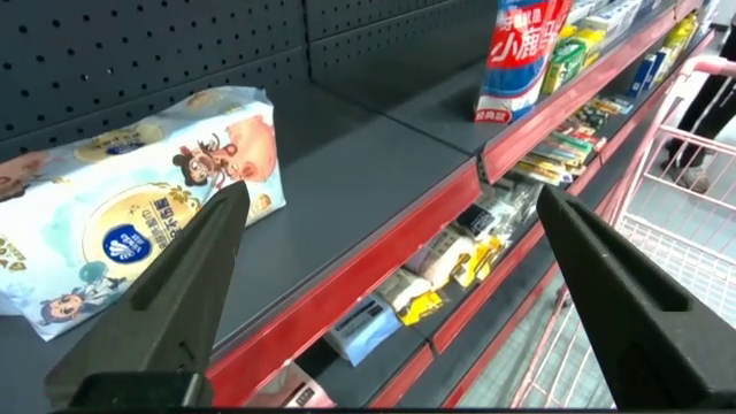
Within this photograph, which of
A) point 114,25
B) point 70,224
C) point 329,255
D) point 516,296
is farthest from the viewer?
point 516,296

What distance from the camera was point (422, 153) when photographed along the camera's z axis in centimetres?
43.9

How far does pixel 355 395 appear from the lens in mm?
648

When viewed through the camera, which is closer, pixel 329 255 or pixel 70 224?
pixel 70 224

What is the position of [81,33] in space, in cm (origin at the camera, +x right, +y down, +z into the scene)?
(-29.9, -18.7, 39.1)

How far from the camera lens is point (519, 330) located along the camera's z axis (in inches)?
49.22

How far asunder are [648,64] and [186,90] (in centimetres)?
163.9

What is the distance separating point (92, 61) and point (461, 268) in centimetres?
70.2

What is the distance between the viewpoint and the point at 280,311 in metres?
0.29

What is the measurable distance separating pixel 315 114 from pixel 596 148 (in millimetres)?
1014

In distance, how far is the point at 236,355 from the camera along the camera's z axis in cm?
26.8

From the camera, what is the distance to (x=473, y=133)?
1.530 ft

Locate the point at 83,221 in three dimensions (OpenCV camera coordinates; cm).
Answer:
(-18.6, 0.6, 24.5)

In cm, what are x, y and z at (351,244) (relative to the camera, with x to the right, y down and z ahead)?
(-1.3, 2.8, 33.1)

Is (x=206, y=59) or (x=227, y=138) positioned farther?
(x=206, y=59)

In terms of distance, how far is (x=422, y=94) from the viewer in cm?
55.5

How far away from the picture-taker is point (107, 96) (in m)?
0.43

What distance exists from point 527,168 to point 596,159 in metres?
0.28

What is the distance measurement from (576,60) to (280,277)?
1.784 feet

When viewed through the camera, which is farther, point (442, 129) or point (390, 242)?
point (442, 129)

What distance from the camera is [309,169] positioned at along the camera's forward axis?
41.9cm

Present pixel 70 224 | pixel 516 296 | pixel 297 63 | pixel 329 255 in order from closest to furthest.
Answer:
pixel 70 224 < pixel 329 255 < pixel 297 63 < pixel 516 296

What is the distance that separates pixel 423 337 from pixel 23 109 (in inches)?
26.53
